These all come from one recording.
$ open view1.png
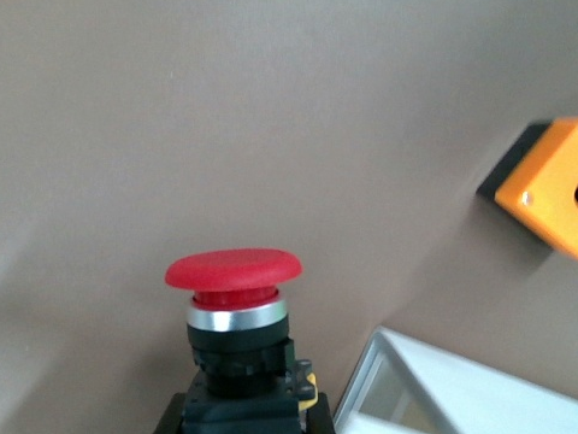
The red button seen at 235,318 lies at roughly 13.0 cm from the camera.
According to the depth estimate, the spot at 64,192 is 36.4 cm from the camera.
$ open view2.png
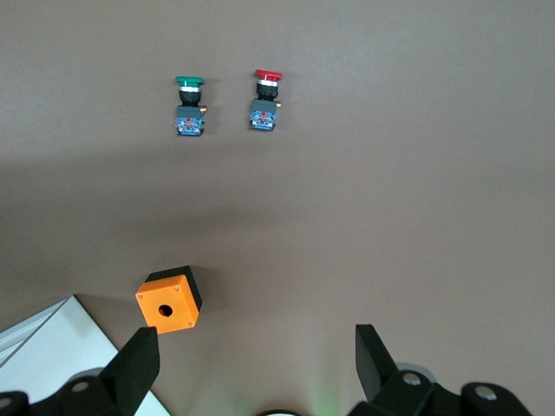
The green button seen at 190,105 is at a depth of 46.2 cm.
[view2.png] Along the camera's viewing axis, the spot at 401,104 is 48.3 cm out.
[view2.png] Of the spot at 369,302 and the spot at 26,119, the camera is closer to the spot at 26,119.
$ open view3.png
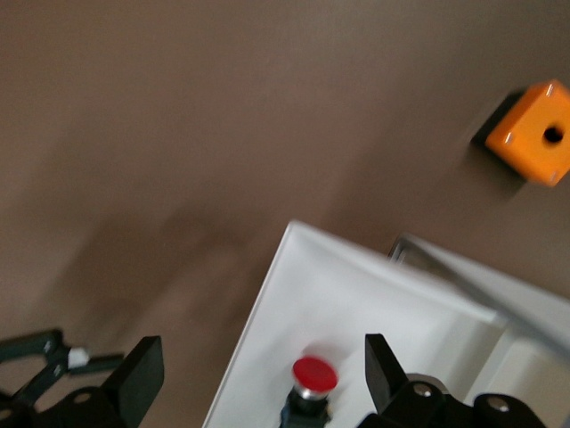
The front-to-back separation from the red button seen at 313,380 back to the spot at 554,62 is 8.9 cm.
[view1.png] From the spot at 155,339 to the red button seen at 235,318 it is 28.8 cm.
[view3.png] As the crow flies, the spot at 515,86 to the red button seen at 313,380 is 39.4 cm.
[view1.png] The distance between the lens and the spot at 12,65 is 34.6 cm.
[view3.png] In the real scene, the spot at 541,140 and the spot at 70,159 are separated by 53.0 cm, point to point.
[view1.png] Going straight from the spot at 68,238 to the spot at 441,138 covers 31.0 cm.
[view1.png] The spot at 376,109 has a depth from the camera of 37.0 cm.
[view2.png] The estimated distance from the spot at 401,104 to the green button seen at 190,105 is 30.0 cm.
